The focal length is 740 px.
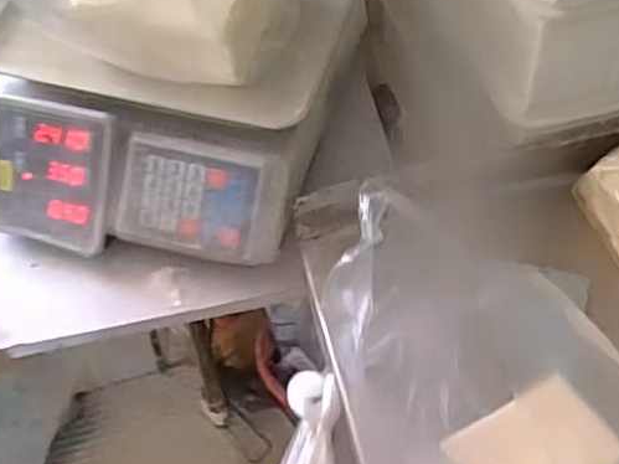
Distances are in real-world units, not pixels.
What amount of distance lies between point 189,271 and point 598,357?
36.1cm

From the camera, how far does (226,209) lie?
647 mm

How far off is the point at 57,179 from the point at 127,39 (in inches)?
6.14

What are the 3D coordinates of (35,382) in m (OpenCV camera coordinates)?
(-0.533, 0.292, 1.439)

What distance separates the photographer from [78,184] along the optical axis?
67.8 cm

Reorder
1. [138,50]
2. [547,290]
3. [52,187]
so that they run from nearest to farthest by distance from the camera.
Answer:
[547,290] → [138,50] → [52,187]

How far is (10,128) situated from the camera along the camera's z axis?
2.228 ft

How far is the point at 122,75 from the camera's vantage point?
0.662m

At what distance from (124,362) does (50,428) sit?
0.590ft

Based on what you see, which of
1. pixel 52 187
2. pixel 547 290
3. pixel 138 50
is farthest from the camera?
pixel 52 187

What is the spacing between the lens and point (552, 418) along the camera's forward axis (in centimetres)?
52.4

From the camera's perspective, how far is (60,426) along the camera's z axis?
1409mm

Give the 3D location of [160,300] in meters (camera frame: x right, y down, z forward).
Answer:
(-0.138, 0.063, 0.686)

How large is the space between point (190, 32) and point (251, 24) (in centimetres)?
6.7

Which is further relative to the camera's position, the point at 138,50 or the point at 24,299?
the point at 24,299

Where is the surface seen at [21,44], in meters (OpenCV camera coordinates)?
(-0.275, -0.180, 0.698)

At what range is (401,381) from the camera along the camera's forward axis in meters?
0.574

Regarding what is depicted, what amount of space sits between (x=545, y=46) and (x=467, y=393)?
0.270 meters

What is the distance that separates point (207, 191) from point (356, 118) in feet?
0.648

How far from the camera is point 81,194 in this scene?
680 millimetres

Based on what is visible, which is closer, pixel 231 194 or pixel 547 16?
pixel 547 16

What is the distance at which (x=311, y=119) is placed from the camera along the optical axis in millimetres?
677
